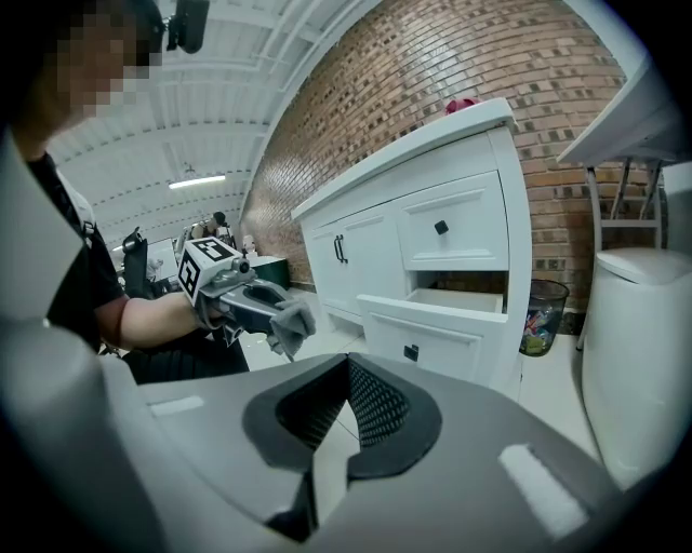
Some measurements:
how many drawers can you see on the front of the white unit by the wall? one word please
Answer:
two
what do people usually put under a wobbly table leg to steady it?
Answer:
a folded bit of paper or card
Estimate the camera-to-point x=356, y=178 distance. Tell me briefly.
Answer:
About 490 millimetres from the camera.
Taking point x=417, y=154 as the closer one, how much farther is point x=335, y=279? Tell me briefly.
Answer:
About 468 millimetres further away.
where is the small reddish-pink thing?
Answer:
it's on top of the white cabinet.
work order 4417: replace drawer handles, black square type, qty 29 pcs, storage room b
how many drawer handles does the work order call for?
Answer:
it calls for 29 pcs.
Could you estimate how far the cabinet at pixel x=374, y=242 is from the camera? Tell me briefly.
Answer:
About 567 millimetres from the camera.
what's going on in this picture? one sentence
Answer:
a person in a dark top is holding a gripper device with black and white markers in a room with a brick wall and white furniture.
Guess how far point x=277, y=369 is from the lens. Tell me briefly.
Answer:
It's roughly 78 millimetres from the lens.
